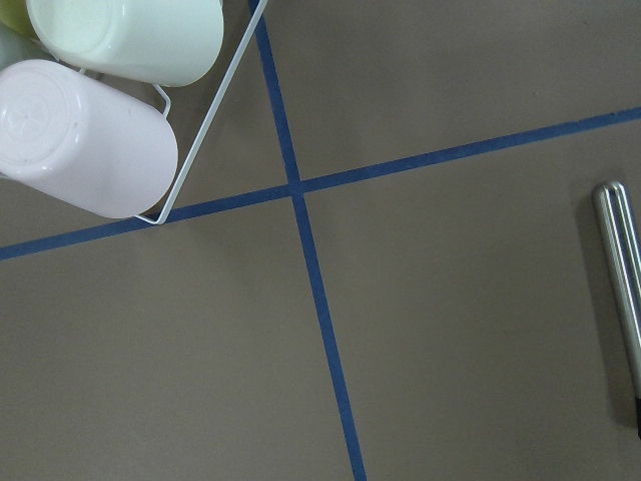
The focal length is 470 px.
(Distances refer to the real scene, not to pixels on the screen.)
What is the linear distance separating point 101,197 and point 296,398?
8.68 inches

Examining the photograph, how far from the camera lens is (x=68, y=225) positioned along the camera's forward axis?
37.5cm

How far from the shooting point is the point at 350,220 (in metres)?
0.378

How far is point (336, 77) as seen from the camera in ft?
1.233

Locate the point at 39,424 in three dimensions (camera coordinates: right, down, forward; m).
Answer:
(-0.229, 0.147, 0.376)

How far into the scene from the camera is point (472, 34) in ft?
1.235

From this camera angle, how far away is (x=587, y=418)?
383 millimetres

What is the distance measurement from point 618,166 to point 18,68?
417 millimetres

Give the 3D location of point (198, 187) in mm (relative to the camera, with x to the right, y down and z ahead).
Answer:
(-99, -45, 376)

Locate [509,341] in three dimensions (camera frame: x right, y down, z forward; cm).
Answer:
(15.4, 8.0, 38.1)

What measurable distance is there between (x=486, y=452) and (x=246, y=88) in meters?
0.355

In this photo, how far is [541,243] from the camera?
0.380m

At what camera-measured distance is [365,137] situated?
377 mm

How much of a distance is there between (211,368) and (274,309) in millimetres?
70

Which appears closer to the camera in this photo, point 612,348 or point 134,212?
point 134,212

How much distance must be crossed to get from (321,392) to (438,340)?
104 millimetres

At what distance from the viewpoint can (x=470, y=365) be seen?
381 mm

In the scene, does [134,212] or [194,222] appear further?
[194,222]

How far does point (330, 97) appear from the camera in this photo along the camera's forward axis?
37.6 cm

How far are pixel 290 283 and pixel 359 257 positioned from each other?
2.33 inches

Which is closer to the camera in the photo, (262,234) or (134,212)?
(134,212)
